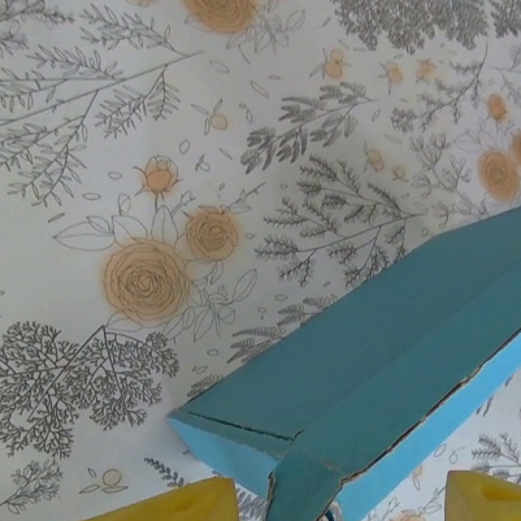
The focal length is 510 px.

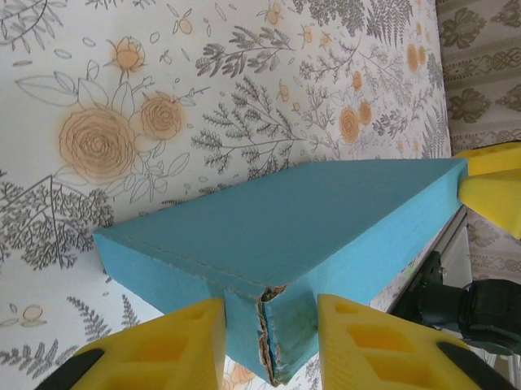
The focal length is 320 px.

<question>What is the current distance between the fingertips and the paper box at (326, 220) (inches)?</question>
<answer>2.0 inches.</answer>
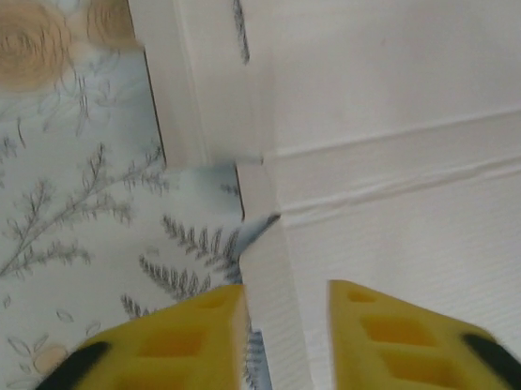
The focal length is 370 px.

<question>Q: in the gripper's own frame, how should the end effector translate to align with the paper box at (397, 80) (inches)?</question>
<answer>Right: 2.3 inches, then up: 1.2 inches.</answer>
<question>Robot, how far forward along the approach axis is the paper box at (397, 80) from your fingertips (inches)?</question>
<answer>4.6 inches.</answer>
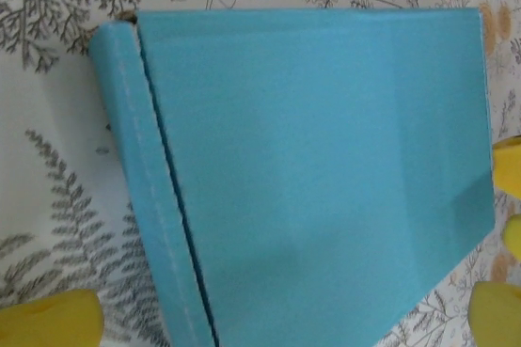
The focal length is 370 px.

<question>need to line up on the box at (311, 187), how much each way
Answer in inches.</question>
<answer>Right: 0.4 inches, then up: 0.6 inches.</answer>
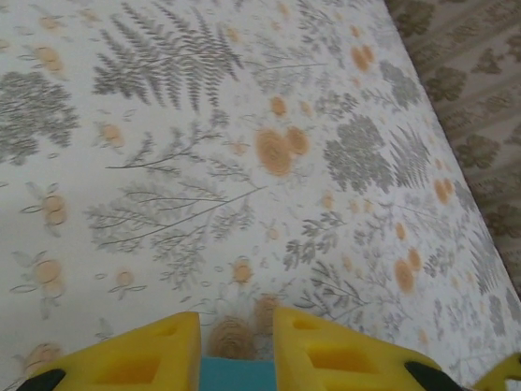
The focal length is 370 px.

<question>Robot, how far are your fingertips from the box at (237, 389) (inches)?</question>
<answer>4.0 inches.</answer>
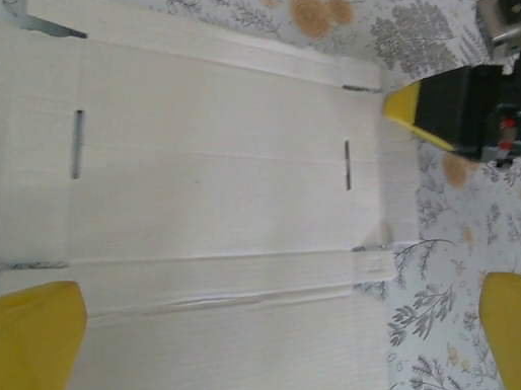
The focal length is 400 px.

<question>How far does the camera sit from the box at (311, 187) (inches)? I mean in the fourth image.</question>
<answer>4.7 inches.</answer>
